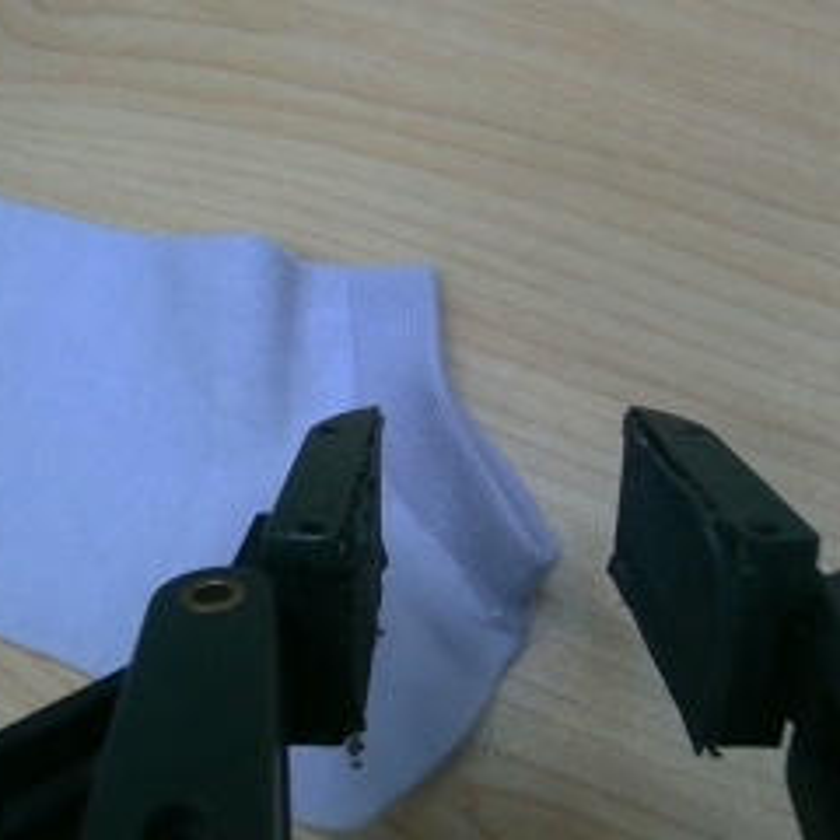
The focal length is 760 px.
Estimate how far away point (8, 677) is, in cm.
12.6
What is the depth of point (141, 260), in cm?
15.8
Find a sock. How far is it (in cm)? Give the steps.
Location: (19, 390)
Edge pixels: (10, 640), (206, 237)
Apparent size = √((206 - 10)² + (640 - 237)²) = 448 px
True size ≈ 8.2 cm
Depth = focal length × true size / apparent size = 760 × 8.2 / 448 = 13.9 cm
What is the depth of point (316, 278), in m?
0.149
